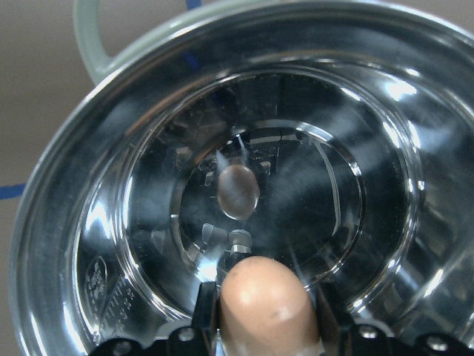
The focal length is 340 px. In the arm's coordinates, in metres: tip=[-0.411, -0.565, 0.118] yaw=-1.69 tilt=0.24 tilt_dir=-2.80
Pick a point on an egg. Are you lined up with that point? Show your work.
Egg: pixel (267, 318)
Where the gripper would land: (265, 302)
Gap right in the image ≈ -0.004 m
Gap up in the image ≈ 0.012 m (as if seen from straight overhead; perspective puts the point's pixel below the landing spot)
Image right, in the arm's axes = (cos(yaw), sin(yaw)) = (cos(-1.69), sin(-1.69)) = (-0.119, -0.993)
Image up, in the arm's axes = (-sin(yaw), cos(yaw)) = (0.993, -0.119)
Move = gap right · image right + gap up · image up = -0.004 · (-0.119, -0.993) + 0.012 · (0.993, -0.119) = (0.012, 0.003) m
Target = tip + move = (-0.411, -0.565) + (0.012, 0.003) = (-0.399, -0.562) m
Length of the move = √(0.012² + 0.003²) = 0.012 m
Lined up (within 0.02 m)? 0.012 < 0.02, so yes
